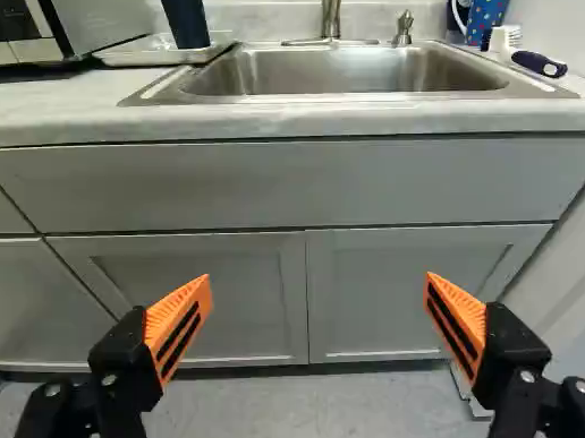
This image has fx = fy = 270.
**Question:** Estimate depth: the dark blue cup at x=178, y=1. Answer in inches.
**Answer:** 21.9 inches

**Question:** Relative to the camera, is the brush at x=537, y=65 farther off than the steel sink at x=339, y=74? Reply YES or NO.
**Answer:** NO

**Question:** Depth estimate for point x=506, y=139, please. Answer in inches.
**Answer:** 13.9 inches

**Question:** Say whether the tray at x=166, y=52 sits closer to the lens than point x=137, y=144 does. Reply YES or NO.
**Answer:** NO

